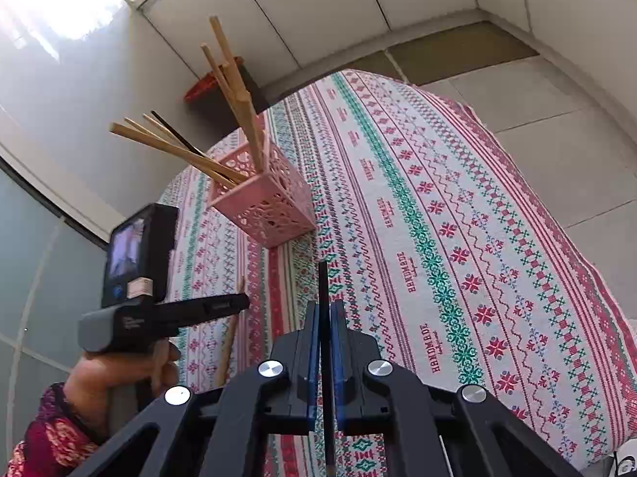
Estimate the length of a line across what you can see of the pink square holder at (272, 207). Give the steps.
Real size ≈ 12.2 cm
Opposite edges: (226, 155), (293, 238)
Apparent size = √((293 − 226)² + (238 − 155)²) = 107 px
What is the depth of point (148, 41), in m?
0.81
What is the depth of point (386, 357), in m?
0.22
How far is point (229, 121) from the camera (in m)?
1.00
